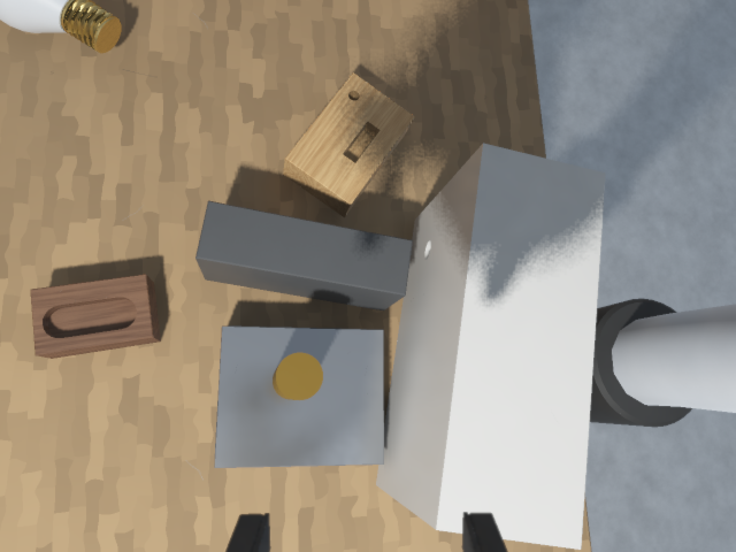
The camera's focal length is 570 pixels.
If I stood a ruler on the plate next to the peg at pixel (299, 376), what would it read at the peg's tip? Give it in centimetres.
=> roughly 6.7 cm
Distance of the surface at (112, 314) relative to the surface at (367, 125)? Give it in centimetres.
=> roughly 20.5 cm
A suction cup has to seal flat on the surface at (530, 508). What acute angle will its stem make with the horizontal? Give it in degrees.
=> roughly 90 deg
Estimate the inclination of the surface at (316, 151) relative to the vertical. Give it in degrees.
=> roughly 90 deg
